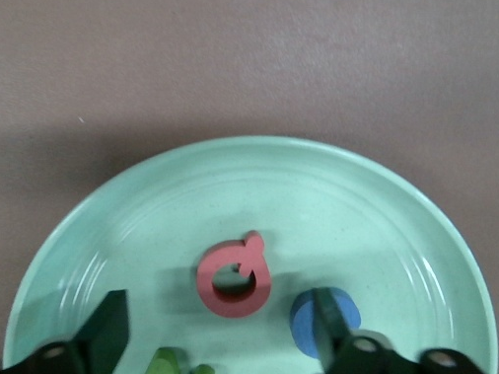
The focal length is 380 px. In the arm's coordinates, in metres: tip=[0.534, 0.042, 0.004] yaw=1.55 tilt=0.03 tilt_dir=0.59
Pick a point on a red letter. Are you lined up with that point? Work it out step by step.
Red letter: at (235, 279)
Going straight down, the gripper lands at: (219, 301)
Error right in the image ≈ 0.007 m
Error up in the image ≈ 0.006 m
Image right, in the arm's axes = (cos(yaw), sin(yaw)) = (cos(1.55), sin(1.55)) = (0.021, 1.000)
Image up, in the arm's axes = (-sin(yaw), cos(yaw)) = (-1.000, 0.021)
Move = error right × image right + error up × image up = 0.007 × (0.021, 1.000) + 0.006 × (-1.000, 0.021) = (-0.006, 0.007) m
Goal = tip + move = (0.534, 0.042) + (-0.006, 0.007) = (0.528, 0.049) m
Distance to move = √((-0.006)² + 0.007²) = 0.009 m
Lined up (within 0.02 m)? 0.009 < 0.02, so yes
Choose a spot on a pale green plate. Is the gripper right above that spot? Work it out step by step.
Pale green plate: at (360, 210)
Going straight down, the gripper lands at: (219, 301)
Error right in the image ≈ 0.060 m
Error up in the image ≈ 0.038 m
Image right, in the arm's axes = (cos(yaw), sin(yaw)) = (cos(1.55), sin(1.55)) = (0.021, 1.000)
Image up, in the arm's axes = (-sin(yaw), cos(yaw)) = (-1.000, 0.021)
Move = error right × image right + error up × image up = 0.060 × (0.021, 1.000) + 0.038 × (-1.000, 0.021) = (-0.037, 0.061) m
Goal = tip + move = (0.534, 0.042) + (-0.037, 0.061) = (0.497, 0.103) m
Distance to move = √((-0.037)² + 0.061²) = 0.071 m
Lined up (within 0.02 m)? 0.071 ≥ 0.02, so no
